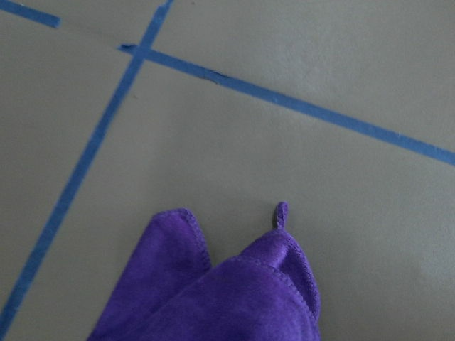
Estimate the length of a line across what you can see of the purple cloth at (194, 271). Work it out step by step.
Actual size ≈ 12.0 cm
Endpoints: (124, 271), (311, 271)
Size in pixels = 311 - 124 = 187 px
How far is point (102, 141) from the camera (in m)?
0.243
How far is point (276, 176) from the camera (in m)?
0.242
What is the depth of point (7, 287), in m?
0.216
